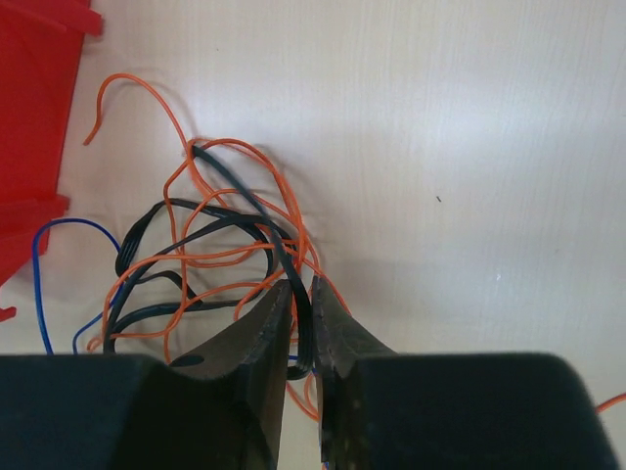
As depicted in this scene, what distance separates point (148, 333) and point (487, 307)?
0.561ft

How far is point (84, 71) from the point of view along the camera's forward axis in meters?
0.180

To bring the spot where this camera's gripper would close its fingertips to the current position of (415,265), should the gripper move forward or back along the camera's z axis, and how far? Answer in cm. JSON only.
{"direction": "forward", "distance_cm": 2.7}

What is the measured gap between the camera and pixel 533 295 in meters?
0.171

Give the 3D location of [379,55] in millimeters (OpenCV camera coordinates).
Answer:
(27, -76, 161)

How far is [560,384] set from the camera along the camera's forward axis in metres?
0.032

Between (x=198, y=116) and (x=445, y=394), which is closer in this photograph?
(x=445, y=394)

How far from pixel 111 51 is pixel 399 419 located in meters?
0.204

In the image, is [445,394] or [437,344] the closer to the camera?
[445,394]

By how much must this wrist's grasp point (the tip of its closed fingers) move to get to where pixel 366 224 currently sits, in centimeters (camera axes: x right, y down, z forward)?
(2.9, -2.5, 2.7)

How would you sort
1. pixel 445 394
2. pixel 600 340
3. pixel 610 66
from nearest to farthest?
pixel 445 394, pixel 610 66, pixel 600 340

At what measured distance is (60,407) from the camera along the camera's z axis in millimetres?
31

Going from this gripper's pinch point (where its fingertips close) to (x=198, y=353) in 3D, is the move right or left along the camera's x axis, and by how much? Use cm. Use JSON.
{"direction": "left", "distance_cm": 1.9}

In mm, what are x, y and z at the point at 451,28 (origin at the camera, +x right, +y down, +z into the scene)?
(55, -84, 154)

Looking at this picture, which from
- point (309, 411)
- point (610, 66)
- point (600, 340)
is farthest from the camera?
point (309, 411)

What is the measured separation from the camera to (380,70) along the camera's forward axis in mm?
162

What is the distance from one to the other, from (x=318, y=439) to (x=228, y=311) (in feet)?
0.272

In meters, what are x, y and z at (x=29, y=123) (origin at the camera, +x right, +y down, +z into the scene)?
(-0.122, -0.049, 0.164)

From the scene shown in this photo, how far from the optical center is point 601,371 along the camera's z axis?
6.83 inches

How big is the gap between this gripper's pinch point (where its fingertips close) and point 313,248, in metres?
0.035

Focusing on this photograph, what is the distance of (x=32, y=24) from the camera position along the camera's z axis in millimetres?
146

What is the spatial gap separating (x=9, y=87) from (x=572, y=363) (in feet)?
0.869

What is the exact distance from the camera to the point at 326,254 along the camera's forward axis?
181 millimetres

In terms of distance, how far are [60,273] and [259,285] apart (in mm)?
112

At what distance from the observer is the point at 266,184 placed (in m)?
0.179

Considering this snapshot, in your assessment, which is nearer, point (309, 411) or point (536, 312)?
point (536, 312)

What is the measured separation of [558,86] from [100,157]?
0.207 m
